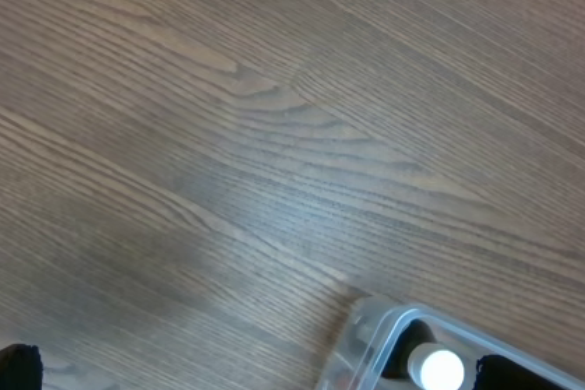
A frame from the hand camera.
Is the white cap located at x=436, y=365 too wide to fit in a gripper that opens to 3 inches? Reply YES or NO.
NO
Assuming the camera doesn't move, which way should the white cap located at x=436, y=365 be pushed sideways so it sits in the horizontal centre of the image?
Left
